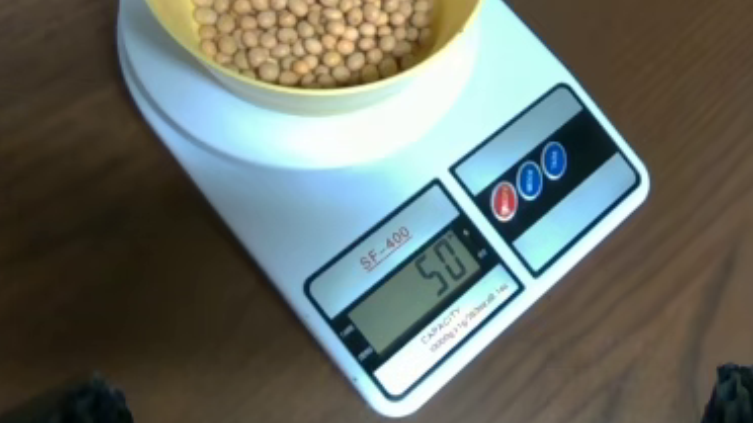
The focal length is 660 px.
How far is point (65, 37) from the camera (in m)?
0.283
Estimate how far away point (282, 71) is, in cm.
23.8
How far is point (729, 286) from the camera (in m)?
0.290
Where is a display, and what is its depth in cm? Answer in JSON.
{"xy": [442, 270], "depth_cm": 25.4}
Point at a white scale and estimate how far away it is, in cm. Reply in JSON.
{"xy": [413, 209], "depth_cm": 25.7}
